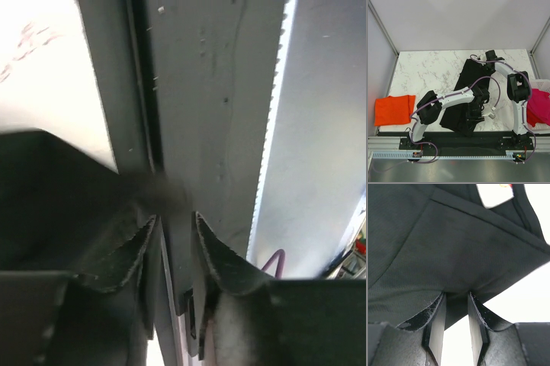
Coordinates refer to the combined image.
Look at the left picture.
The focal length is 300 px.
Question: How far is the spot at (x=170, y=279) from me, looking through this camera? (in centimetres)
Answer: 33.3 cm.

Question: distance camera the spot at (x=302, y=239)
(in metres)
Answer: 0.523 m.

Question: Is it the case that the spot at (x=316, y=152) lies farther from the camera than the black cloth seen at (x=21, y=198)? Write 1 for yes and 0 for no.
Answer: 1

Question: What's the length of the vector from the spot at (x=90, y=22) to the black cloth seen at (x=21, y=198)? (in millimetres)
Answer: 103 mm.

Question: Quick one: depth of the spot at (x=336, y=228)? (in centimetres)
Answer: 62.4 cm.

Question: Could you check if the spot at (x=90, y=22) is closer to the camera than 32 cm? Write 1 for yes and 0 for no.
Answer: 1

